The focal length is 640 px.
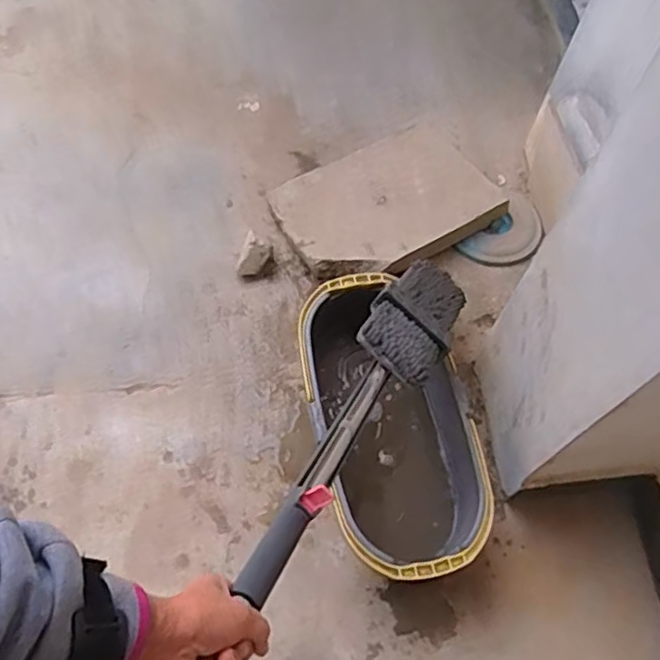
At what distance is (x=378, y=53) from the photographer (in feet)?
5.86

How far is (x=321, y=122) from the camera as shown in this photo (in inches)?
64.67

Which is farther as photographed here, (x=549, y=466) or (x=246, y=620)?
(x=549, y=466)

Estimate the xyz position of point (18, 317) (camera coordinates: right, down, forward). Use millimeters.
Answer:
(-640, -25, 1318)

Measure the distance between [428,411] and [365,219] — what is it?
47.9 cm

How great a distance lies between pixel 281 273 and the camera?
1417 mm

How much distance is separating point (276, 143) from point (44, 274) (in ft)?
2.13

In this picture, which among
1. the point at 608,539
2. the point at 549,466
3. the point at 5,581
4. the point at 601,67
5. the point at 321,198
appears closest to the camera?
the point at 5,581

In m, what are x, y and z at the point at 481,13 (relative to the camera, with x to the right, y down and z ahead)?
(0.429, -0.897, 1.815)

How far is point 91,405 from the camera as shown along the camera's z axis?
1250 mm

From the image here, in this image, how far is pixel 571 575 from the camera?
112.1 cm

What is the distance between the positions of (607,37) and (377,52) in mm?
739

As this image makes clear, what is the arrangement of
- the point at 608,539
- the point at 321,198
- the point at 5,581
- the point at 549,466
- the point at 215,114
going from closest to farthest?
the point at 5,581 < the point at 549,466 < the point at 608,539 < the point at 321,198 < the point at 215,114

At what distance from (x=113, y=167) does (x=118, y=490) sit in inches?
31.35

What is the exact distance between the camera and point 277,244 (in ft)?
4.89

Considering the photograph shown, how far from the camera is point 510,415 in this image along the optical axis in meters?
1.15

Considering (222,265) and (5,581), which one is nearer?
(5,581)

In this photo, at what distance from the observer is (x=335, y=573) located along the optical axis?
113.0 centimetres

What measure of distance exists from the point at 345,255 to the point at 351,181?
21.4 centimetres

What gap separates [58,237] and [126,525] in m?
0.69

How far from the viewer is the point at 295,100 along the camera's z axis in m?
1.69

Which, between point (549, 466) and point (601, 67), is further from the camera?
point (601, 67)

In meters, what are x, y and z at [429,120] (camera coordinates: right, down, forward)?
(0.250, -0.525, 1.606)
